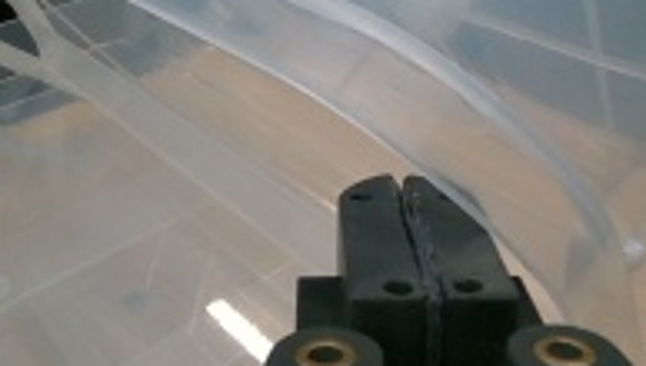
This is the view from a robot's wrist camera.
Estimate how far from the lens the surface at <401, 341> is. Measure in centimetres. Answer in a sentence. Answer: From the lens, the surface at <401, 341> is about 7.9 centimetres away.
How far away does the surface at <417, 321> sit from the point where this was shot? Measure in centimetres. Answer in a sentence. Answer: The distance between the lens and the surface at <417, 321> is 8.0 centimetres.
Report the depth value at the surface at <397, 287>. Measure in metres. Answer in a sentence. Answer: In camera coordinates, the surface at <397, 287> has a depth of 0.083 metres.
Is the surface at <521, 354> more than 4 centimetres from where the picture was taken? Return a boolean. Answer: true
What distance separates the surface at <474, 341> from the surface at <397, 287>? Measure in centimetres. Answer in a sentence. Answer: The estimated distance from the surface at <397, 287> to the surface at <474, 341> is 1.0 centimetres.
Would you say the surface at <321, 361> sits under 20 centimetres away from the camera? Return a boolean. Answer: true
